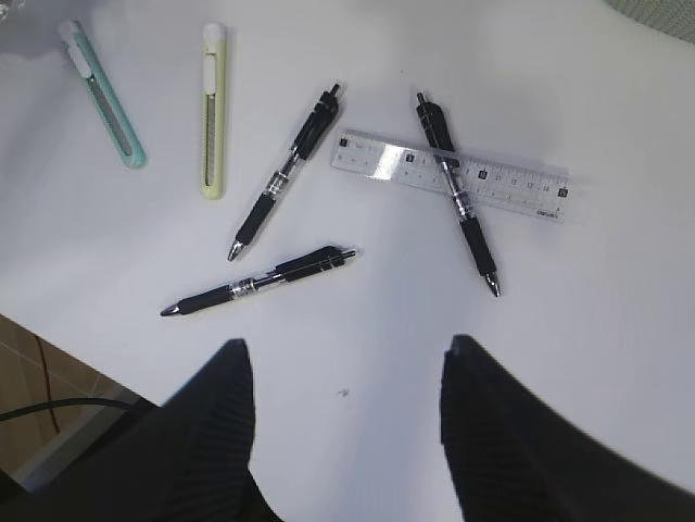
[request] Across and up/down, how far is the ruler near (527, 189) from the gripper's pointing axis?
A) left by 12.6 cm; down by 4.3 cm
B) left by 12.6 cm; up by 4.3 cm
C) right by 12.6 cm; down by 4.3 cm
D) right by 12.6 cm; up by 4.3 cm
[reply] C
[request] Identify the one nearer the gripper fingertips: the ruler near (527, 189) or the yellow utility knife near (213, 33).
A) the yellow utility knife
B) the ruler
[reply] B
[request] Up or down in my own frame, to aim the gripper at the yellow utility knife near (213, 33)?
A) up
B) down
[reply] A
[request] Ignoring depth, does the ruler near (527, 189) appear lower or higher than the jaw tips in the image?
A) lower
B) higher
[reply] B
